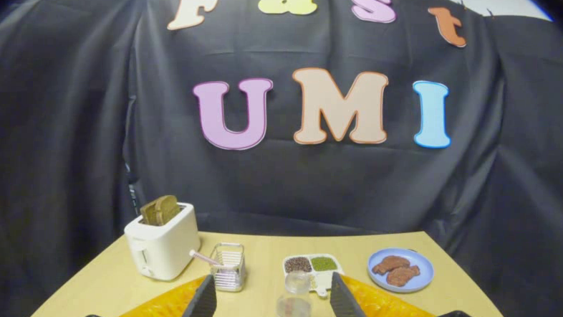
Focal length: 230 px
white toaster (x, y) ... x=162, y=244
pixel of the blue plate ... x=400, y=270
